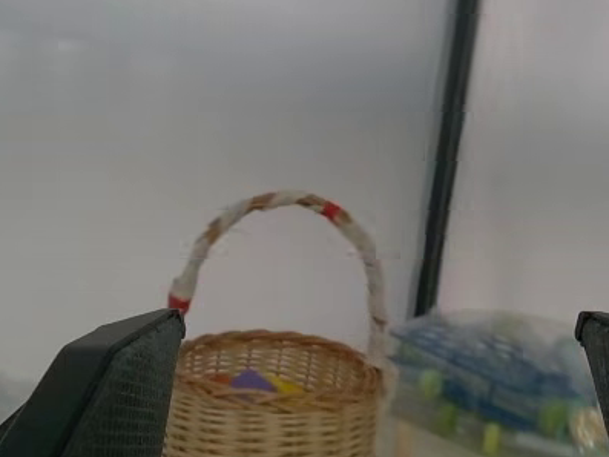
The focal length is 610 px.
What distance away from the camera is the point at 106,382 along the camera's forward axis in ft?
0.233

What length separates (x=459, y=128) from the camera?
0.977m

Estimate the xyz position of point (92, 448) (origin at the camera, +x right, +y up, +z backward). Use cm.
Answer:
(-2.3, -2.4, -6.6)

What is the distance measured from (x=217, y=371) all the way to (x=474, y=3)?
2.220 ft

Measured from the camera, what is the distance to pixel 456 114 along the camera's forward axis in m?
0.962

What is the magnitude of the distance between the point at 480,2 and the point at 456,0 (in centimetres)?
5.1

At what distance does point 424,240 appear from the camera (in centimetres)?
99.9

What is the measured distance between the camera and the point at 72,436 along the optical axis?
2.47 inches

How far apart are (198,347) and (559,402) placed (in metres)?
0.356

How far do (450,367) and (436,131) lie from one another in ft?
1.441

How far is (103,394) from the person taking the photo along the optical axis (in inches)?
2.74

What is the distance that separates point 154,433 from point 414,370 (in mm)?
615

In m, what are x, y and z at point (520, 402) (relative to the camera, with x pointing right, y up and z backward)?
(0.217, -0.174, -0.592)

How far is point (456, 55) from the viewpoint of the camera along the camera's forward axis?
0.947 meters

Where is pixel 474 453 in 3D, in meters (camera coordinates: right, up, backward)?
(0.175, -0.231, -0.603)

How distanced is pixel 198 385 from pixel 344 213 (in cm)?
18.5

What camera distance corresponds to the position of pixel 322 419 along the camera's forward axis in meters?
0.460

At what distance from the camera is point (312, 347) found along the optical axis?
609 millimetres
